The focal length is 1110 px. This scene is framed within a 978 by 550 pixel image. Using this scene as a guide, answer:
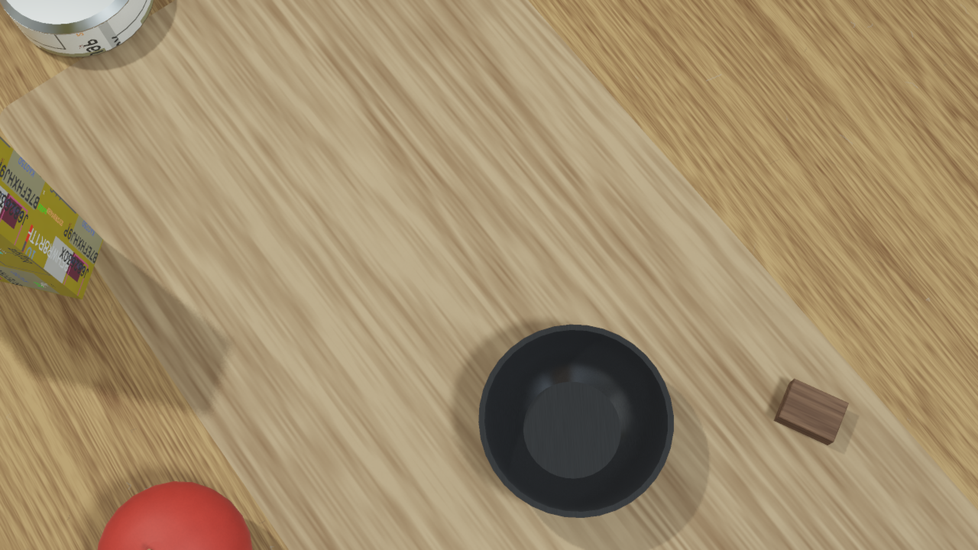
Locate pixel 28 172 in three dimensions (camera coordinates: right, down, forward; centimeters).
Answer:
(-21.7, -4.9, 52.6)

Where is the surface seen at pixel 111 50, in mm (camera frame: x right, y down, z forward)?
(-224, -134, 662)

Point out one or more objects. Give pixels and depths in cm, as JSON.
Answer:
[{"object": "block", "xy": [811, 412], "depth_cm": 58.0}]

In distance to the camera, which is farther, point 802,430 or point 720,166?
point 720,166

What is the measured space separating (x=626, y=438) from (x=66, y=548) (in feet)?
0.97

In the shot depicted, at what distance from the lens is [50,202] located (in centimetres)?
55.4

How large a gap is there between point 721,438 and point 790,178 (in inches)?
6.18

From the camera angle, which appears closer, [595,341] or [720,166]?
[595,341]

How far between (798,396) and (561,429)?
125 millimetres

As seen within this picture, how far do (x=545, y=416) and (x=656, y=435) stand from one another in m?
0.06

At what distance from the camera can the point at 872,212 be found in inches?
24.73

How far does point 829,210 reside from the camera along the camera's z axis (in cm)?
62.9

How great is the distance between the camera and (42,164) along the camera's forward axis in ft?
2.10

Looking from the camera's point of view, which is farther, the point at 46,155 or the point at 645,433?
the point at 46,155

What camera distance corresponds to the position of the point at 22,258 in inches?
21.68

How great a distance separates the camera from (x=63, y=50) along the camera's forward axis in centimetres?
64.9

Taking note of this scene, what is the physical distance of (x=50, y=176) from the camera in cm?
63.7

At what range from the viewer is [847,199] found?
24.83 inches
